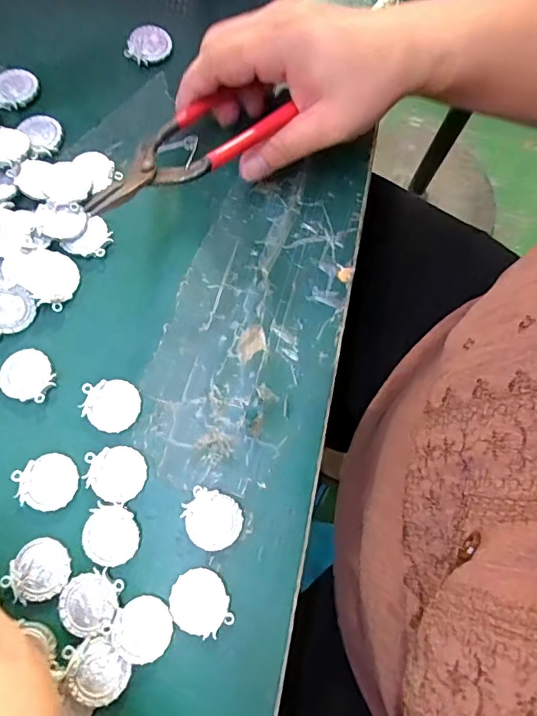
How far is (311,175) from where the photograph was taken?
11.71 inches

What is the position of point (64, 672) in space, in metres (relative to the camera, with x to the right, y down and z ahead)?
(-0.094, 0.144, 0.226)

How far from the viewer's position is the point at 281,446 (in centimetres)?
26.0

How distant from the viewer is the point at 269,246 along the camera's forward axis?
0.941 ft

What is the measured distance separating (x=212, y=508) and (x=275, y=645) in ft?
0.229

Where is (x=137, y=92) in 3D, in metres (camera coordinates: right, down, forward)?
(-0.083, -0.169, 0.308)

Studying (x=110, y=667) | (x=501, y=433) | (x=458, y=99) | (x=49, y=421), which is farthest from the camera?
(x=458, y=99)

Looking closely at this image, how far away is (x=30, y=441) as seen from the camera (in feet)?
0.843

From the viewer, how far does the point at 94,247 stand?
28.0 centimetres

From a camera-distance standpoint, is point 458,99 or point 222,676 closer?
point 222,676

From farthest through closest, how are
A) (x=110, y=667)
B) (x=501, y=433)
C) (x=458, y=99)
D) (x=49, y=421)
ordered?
(x=458, y=99)
(x=49, y=421)
(x=110, y=667)
(x=501, y=433)

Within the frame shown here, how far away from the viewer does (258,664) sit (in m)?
0.235

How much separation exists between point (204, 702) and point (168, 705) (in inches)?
0.67

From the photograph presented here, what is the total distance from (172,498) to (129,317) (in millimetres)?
102

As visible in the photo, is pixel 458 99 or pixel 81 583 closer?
pixel 81 583

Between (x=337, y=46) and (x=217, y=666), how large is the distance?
0.304 meters

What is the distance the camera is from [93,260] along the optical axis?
0.280 meters

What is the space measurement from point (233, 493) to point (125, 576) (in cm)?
6.5

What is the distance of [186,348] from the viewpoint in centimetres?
27.1

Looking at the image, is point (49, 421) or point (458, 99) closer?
point (49, 421)

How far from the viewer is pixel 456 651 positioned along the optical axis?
0.176m

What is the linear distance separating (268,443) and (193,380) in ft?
0.174

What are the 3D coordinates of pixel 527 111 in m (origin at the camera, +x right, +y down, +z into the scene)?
(0.160, -0.152, 0.304)
